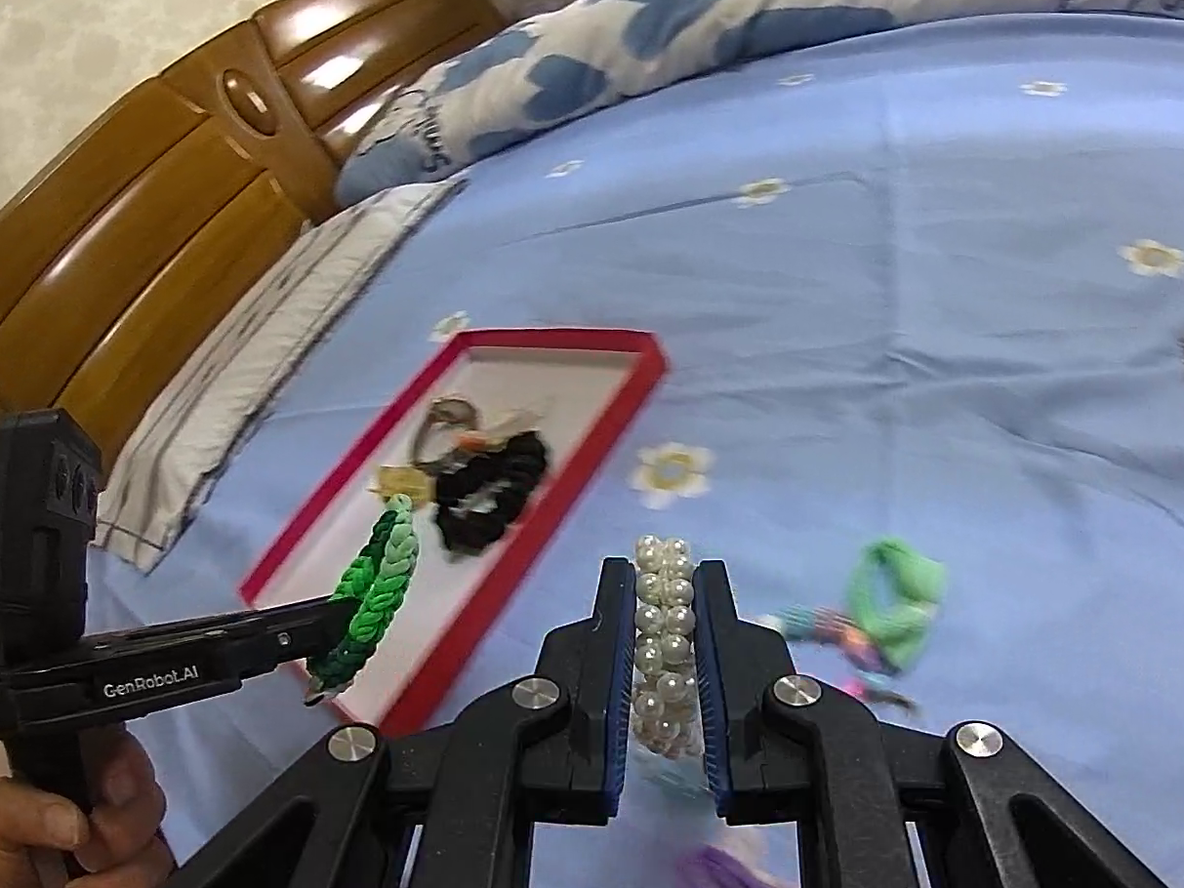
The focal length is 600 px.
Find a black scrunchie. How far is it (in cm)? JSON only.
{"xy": [510, 471], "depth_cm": 34.1}
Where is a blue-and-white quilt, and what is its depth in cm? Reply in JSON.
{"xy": [484, 118], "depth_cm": 90.4}
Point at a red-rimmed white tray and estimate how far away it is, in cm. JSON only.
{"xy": [587, 383], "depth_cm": 41.0}
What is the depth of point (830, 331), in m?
0.35
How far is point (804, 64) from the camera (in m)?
0.71
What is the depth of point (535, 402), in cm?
41.9
